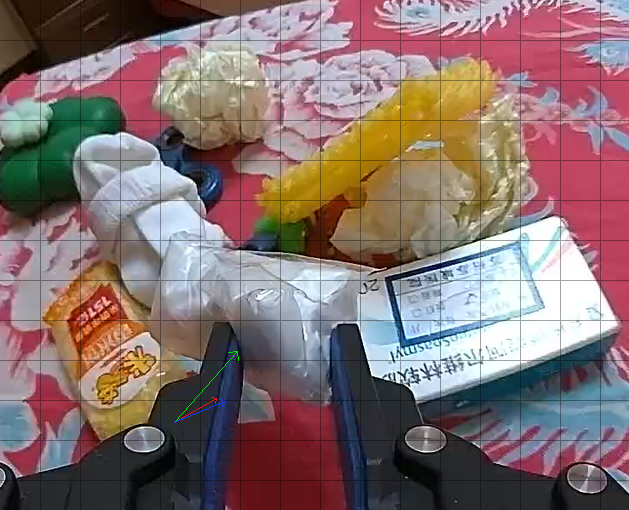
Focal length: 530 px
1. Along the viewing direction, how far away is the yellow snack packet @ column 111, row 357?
The yellow snack packet @ column 111, row 357 sits about 18.1 cm away.
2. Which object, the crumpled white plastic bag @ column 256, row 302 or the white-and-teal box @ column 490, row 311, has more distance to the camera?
The white-and-teal box sits farther back.
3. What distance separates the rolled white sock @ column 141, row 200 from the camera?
20.3 cm from the camera.
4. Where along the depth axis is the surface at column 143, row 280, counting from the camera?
The camera is 20.6 cm from the surface at column 143, row 280.
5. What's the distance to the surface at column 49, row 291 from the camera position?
24.3 cm from the camera.
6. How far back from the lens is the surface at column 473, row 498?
About 6.6 cm.
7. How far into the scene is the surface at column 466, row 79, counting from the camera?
About 17.2 cm from the camera.
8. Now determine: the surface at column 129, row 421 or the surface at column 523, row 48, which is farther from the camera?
The surface at column 523, row 48, it's more distant.
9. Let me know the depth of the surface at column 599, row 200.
The depth is 19.6 cm.
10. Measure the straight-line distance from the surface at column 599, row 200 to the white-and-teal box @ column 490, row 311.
My estimate is 8.3 cm.
